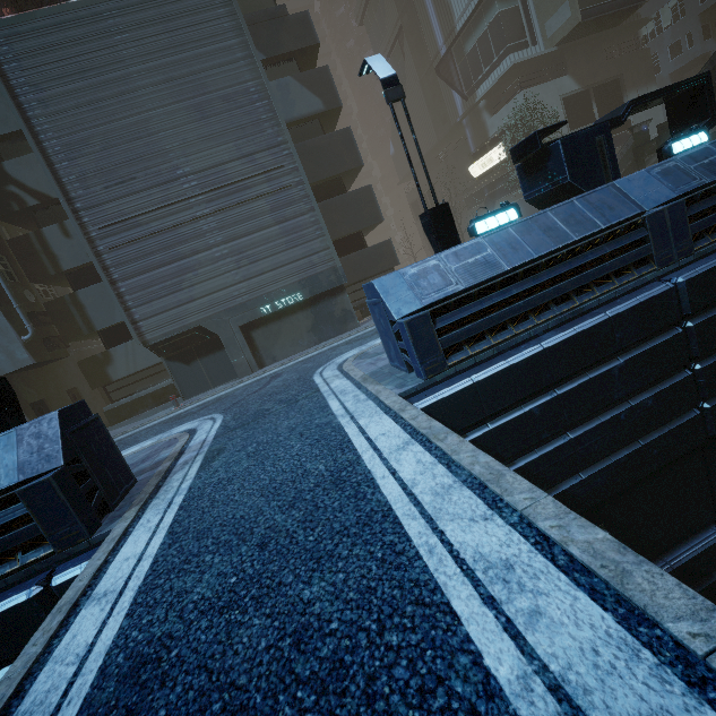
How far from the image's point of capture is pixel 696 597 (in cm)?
185

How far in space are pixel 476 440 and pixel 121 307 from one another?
14.8 meters

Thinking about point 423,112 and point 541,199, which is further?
point 423,112

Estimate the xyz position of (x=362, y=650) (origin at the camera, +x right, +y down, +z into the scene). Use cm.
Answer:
(3, 185, 228)

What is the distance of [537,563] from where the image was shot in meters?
2.41

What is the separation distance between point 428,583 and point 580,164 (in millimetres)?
10877

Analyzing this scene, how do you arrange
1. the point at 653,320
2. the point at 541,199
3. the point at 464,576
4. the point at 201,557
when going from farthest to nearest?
the point at 541,199, the point at 653,320, the point at 201,557, the point at 464,576

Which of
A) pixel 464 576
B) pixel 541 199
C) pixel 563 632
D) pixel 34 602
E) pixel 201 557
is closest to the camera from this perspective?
pixel 563 632

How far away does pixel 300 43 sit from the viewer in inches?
704

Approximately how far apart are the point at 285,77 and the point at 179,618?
72.1ft

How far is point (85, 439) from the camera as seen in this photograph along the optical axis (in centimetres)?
655

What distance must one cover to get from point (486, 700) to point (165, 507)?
5395 mm

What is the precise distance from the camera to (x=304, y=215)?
52.6ft

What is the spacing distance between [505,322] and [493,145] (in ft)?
103

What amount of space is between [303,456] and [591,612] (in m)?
4.08

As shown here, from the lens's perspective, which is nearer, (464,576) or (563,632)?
(563,632)

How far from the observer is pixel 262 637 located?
266cm

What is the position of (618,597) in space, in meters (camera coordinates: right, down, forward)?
(1.45, 1.34, 2.02)

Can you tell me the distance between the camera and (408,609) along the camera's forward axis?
2425 millimetres

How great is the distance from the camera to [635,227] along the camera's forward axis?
7491 millimetres

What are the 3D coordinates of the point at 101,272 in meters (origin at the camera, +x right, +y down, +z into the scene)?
(-10.22, -3.42, 14.41)

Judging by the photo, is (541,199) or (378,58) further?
(541,199)

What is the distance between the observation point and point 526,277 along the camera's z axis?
711 cm
